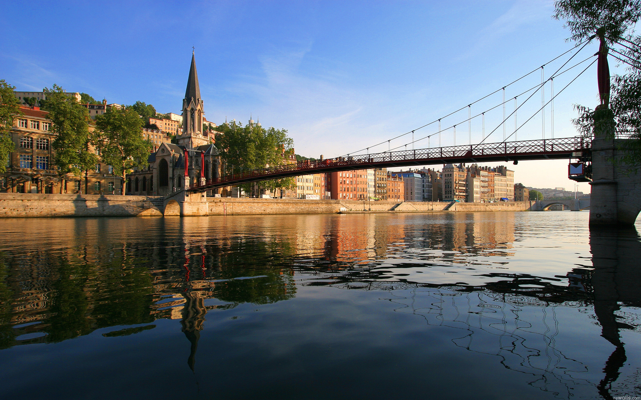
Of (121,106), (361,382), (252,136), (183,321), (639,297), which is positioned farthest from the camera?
(252,136)

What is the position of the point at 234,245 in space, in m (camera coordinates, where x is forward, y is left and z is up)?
(14.98, 3.36, -1.76)

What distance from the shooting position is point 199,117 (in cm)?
7306

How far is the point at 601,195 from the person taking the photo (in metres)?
22.9

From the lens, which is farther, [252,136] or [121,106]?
[252,136]

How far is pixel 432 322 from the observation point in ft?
15.6

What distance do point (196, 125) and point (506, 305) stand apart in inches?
2908

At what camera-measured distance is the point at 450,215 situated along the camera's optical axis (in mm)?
66125

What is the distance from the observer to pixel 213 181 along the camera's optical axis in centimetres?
5250

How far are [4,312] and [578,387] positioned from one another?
6.68m

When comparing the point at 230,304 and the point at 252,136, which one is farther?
the point at 252,136

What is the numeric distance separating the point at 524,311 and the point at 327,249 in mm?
8737

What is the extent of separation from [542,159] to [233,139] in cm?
5095

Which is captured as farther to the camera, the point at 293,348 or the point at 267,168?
the point at 267,168

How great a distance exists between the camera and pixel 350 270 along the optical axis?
29.3 ft

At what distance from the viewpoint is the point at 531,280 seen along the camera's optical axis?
770 cm

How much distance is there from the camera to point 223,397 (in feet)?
9.45

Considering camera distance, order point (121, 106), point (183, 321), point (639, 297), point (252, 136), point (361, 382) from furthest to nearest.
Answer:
1. point (252, 136)
2. point (121, 106)
3. point (639, 297)
4. point (183, 321)
5. point (361, 382)

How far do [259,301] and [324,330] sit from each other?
167 centimetres

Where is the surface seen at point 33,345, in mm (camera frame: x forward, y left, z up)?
(3932, 2931, -1488)

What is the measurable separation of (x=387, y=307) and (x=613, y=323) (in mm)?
2739

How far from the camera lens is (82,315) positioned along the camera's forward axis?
5051mm

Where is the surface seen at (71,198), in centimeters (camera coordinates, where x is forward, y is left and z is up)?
(4550, 2942, 22)
